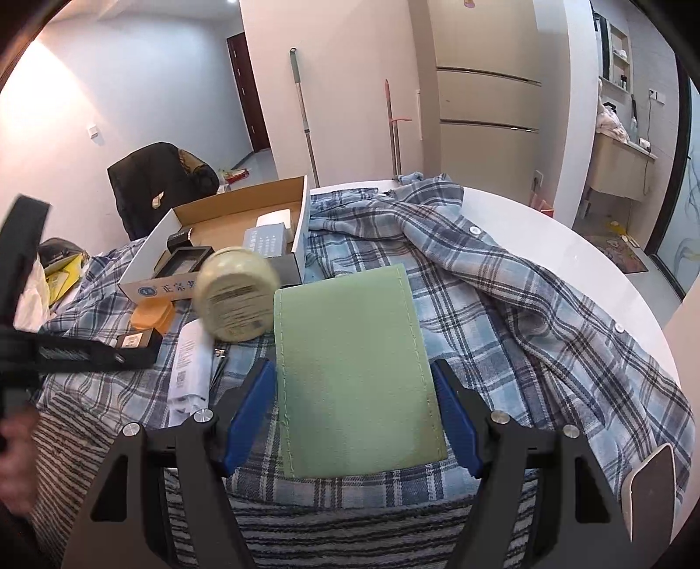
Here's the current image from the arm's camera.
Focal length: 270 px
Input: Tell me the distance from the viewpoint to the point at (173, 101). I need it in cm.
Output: Close to 179.1 cm.
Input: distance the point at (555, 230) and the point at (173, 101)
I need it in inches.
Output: About 125.4 in apart.
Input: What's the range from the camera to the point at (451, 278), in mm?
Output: It's about 238 mm away.
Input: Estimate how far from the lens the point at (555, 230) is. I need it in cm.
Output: That's 28.2 cm.
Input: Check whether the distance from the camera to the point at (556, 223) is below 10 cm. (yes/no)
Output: no
